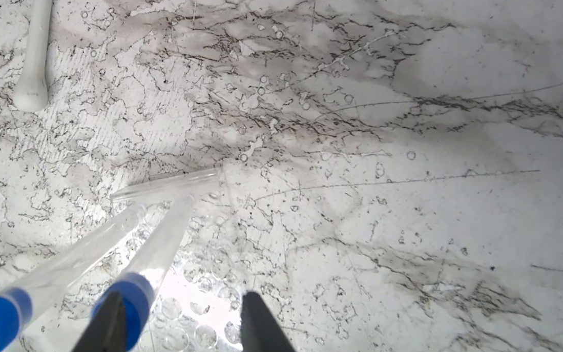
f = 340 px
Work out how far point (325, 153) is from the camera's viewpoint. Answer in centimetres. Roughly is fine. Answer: Approx. 26 centimetres
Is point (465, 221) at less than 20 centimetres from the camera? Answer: No
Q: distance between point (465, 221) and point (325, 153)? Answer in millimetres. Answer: Approx. 96 millimetres
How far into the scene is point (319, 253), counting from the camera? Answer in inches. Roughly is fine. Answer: Approx. 11 inches
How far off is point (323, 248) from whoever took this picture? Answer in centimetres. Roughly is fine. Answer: Approx. 27 centimetres
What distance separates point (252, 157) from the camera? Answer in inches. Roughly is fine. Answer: Approx. 10 inches
